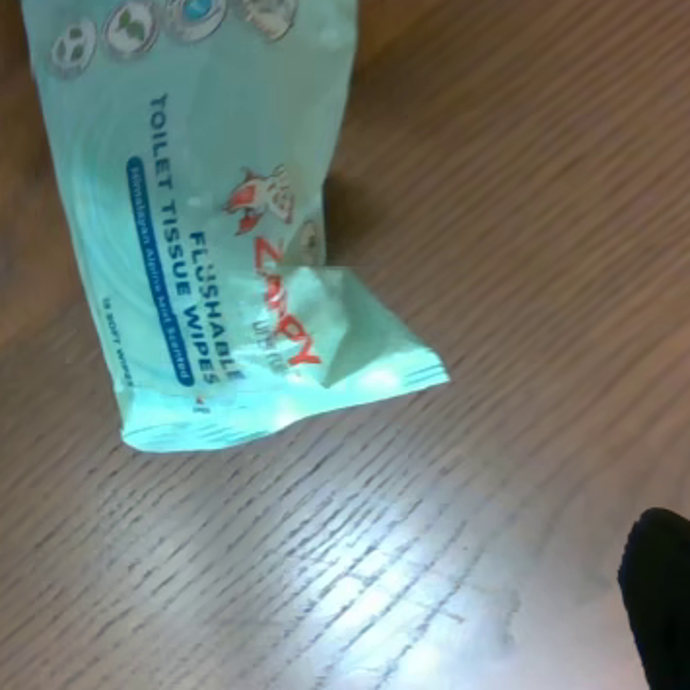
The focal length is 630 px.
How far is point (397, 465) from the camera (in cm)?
19.0
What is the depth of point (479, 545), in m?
0.198
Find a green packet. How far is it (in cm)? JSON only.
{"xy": [191, 76], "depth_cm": 12.1}
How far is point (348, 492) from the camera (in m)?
0.191
